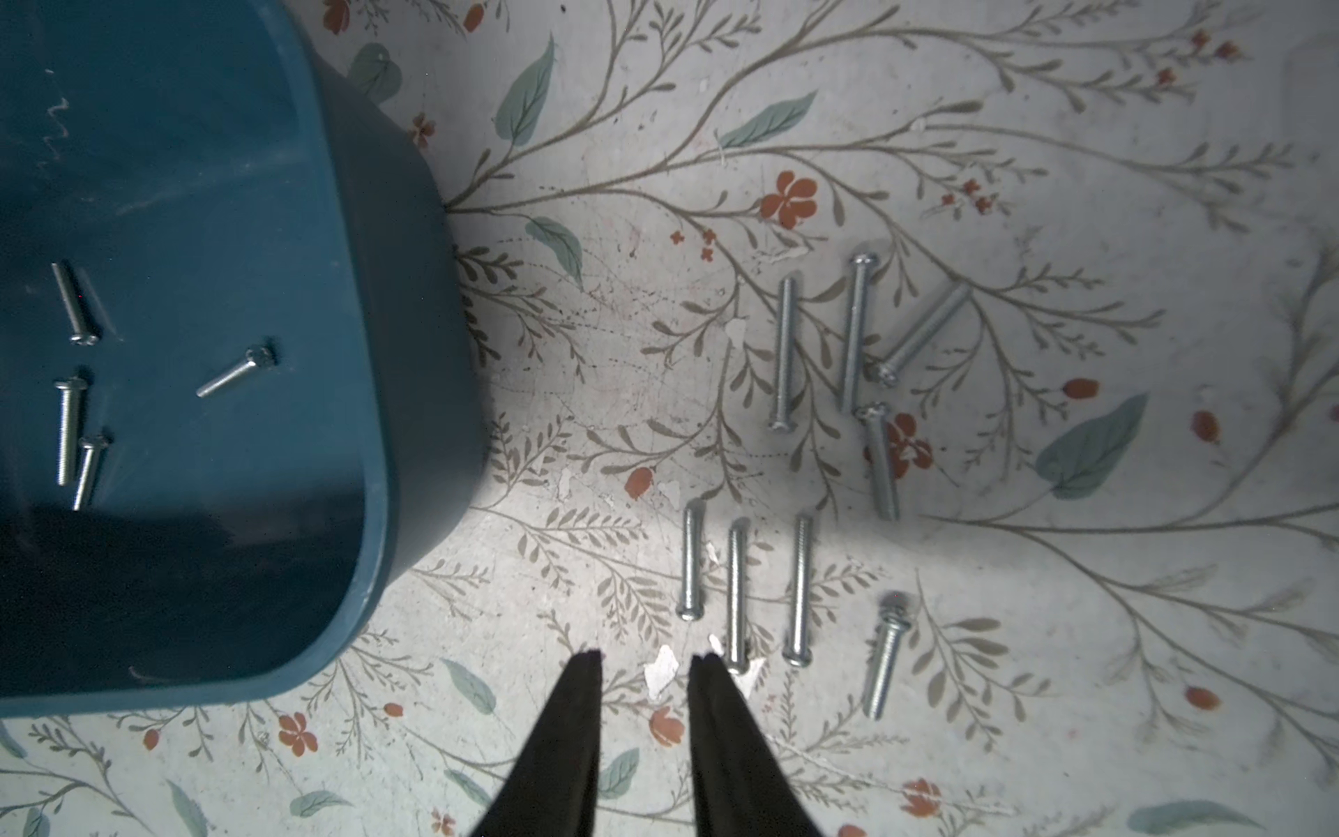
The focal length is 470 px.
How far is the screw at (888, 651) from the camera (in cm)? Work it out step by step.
Actual span ≈ 3.5 cm
Opposite edges: (876, 720), (897, 606)
Apparent span = √((897 − 876)² + (720 − 606)²) = 116 px
Depth = focal length × actual span / apparent span = 470 × 3.5 / 116 = 14.2 cm
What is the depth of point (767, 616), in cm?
15.3
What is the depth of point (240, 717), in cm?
19.6
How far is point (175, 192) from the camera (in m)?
0.178
